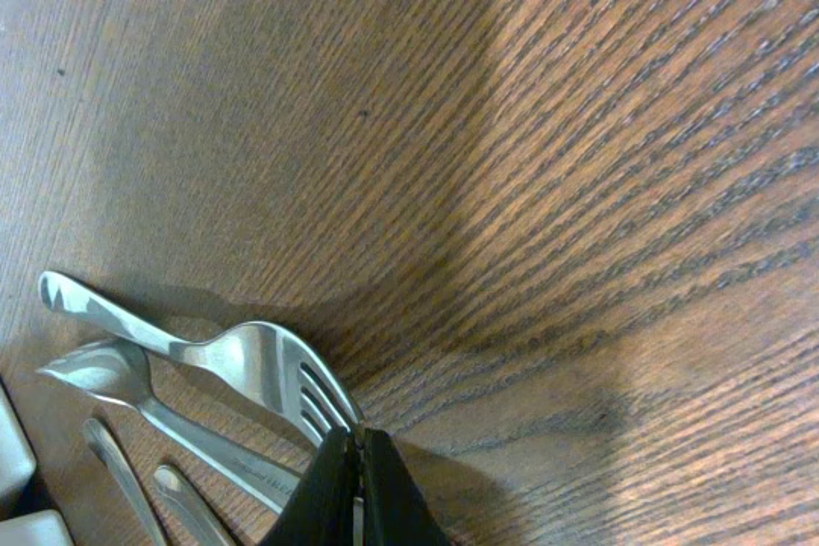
Input: Were the photo printed and hung upside down on a wall, which of the handle seen at (270, 483) or the utensil seen at (105, 369) would be seen nearer the ceiling?
a: the handle b: the utensil
Output: a
Input: Swiping the utensil seen at (105, 369) toward the gripper: left or right, from the camera's view?
a: right b: left
Output: a
Input: Scanning the photo bottom row first and moving up, which gets encountered later, the utensil seen at (105, 369) or the handle seen at (270, 483)?
a: the handle b: the utensil
Output: b
Input: Measuring how far the handle seen at (270, 483) is from the utensil seen at (105, 369), with the tape's end hooked on the utensil seen at (105, 369), which way does the tape run across the photo: right or left?
a: right b: left
Output: a
